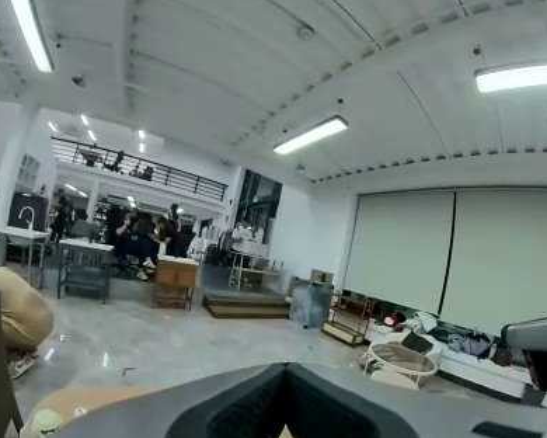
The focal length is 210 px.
depth at point [261, 360] ... 1.9 m
point [327, 68] or point [317, 170] nearer camera ... Point [327, 68]
point [348, 163] distance from viewpoint ... 3.6 m
spatial distance point [261, 360] to point [390, 186] ... 3.2 m
sensor-to-point [147, 273] distance ... 3.2 m
closest to lens, point [390, 186] or point [254, 360] ... Point [254, 360]
d(point [327, 68], point [348, 163]) ... 2.0 m
point [147, 273] to point [254, 360] straight line ... 2.4 m
